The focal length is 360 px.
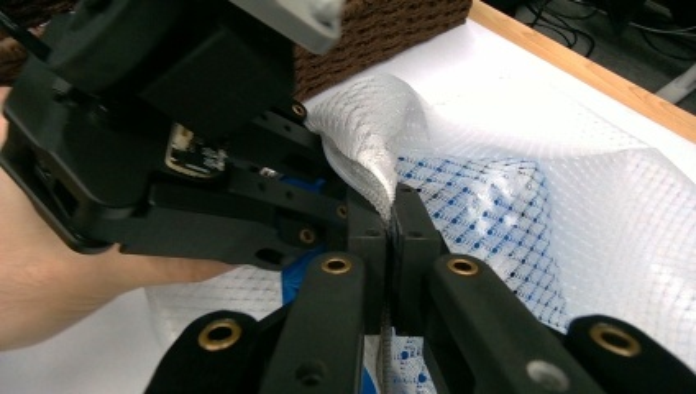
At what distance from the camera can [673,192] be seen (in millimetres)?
239

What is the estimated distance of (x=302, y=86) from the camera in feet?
0.93

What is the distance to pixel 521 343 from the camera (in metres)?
0.06

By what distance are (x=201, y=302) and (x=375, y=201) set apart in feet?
0.47

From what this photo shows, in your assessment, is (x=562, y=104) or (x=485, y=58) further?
(x=485, y=58)

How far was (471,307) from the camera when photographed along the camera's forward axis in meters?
0.07

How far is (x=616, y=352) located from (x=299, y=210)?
0.09m

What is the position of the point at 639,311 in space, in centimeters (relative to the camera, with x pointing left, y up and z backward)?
(-17.0, -6.7, -20.6)

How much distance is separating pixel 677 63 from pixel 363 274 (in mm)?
1879

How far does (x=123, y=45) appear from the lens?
55 mm

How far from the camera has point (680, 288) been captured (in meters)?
0.21

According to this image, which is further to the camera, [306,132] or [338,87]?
[338,87]

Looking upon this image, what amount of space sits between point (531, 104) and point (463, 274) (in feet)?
0.84

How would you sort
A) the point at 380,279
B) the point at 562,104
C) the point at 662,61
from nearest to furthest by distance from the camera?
the point at 380,279 → the point at 562,104 → the point at 662,61

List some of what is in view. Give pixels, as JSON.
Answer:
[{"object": "mesh bag", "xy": [511, 187]}]

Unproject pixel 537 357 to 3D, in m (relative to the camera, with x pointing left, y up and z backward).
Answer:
(-0.033, -0.027, -0.061)

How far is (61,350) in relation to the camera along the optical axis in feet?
0.64

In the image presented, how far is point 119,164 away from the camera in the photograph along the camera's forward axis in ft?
0.23
